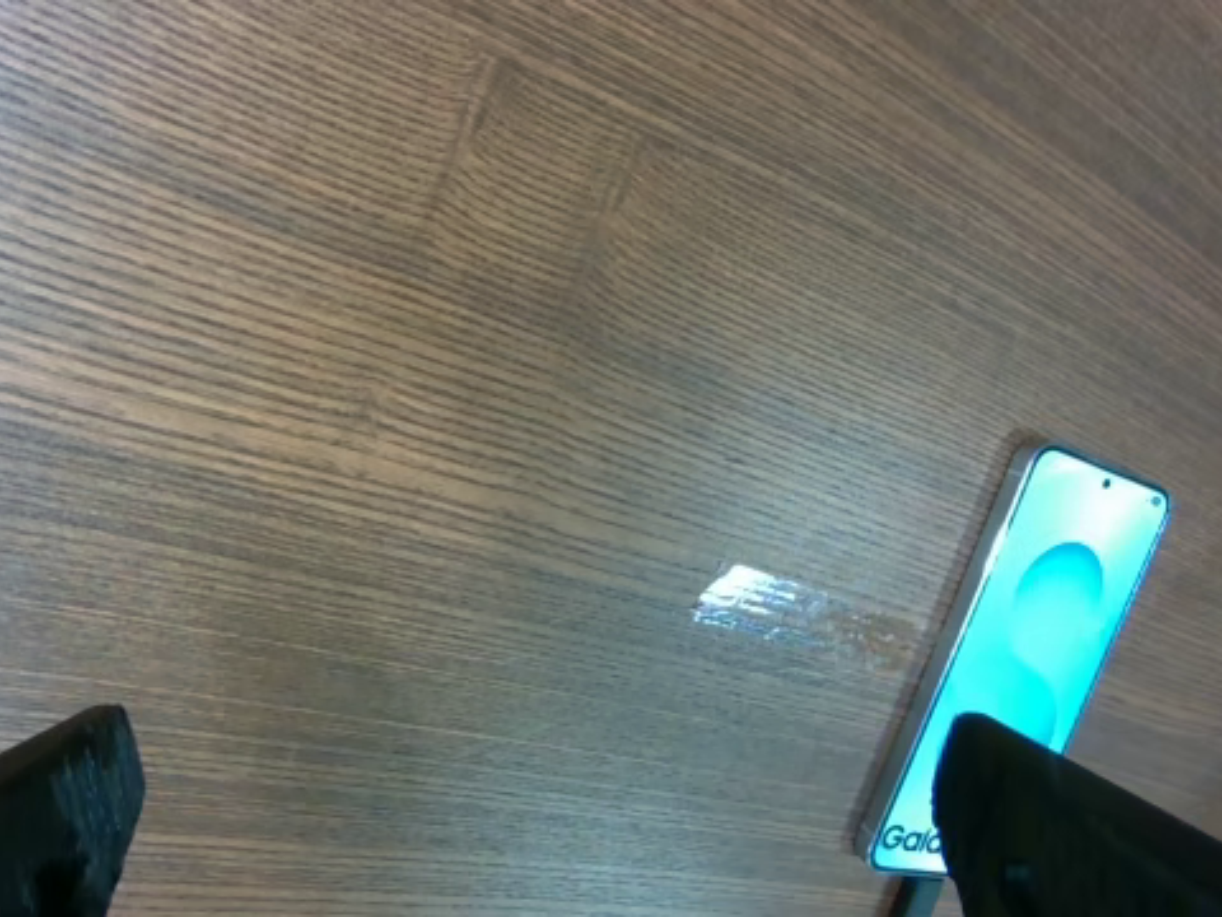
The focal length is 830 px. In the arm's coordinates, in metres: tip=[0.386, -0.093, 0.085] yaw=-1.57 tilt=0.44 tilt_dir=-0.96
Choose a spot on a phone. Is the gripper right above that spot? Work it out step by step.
Phone: pixel (1078, 518)
Spot straight below the gripper: (389, 521)
Offset right in the picture ≈ 0.213 m
Offset up in the picture ≈ -0.016 m
Picture right, in the arm's axes = (cos(yaw), sin(yaw)) = (cos(-1.57), sin(-1.57)) = (0.001, -1.000)
Picture up, in the arm's axes = (-sin(yaw), cos(yaw)) = (1.000, 0.001)
Move = offset right · picture right + offset up · picture up = 0.213 · (0.001, -1.000) + (-0.016) · (1.000, 0.001) = (-0.016, -0.213) m
Target = tip + move = (0.386, -0.093) + (-0.016, -0.213) = (0.370, -0.306) m
Length of the move = √((-0.016)² + (-0.213)²) = 0.214 m
Lined up (within 0.02 m)? 0.214 ≥ 0.02, so no
